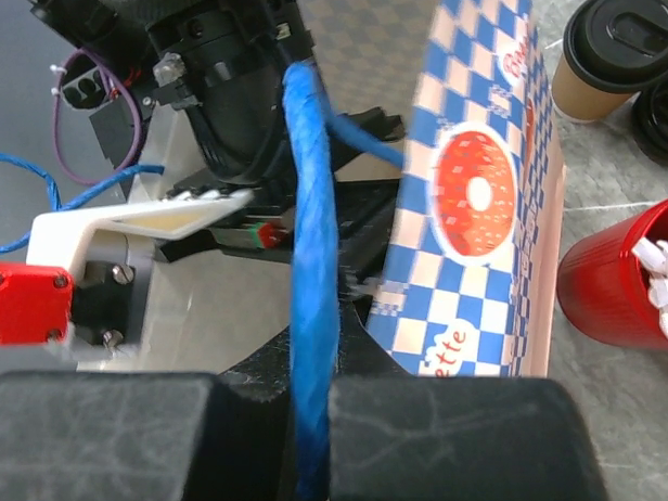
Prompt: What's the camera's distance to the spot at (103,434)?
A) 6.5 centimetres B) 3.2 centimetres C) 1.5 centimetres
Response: B

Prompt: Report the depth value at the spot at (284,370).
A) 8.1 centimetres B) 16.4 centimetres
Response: A

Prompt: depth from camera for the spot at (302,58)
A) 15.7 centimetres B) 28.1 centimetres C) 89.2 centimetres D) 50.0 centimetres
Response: A

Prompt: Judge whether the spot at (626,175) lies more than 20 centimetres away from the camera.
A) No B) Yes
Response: B

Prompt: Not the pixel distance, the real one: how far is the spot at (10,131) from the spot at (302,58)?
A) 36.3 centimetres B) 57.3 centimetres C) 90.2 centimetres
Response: B

